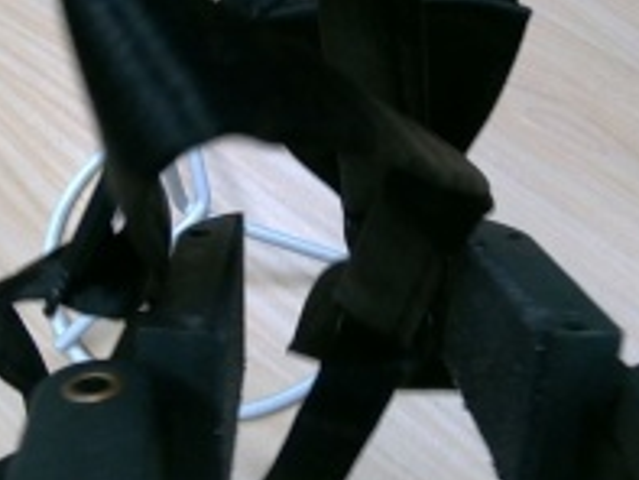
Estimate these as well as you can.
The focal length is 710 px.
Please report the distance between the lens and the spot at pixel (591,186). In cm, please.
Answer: 29.2 cm.
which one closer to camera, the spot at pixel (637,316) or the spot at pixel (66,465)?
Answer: The spot at pixel (66,465).
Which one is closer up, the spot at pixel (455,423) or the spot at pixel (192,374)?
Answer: The spot at pixel (192,374).
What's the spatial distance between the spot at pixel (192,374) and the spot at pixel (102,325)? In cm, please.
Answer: 19.9 cm.
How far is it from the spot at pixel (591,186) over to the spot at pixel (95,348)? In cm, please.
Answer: 20.6 cm.
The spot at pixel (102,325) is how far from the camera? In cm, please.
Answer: 26.0 cm.
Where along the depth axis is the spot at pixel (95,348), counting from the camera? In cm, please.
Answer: 25.7 cm.
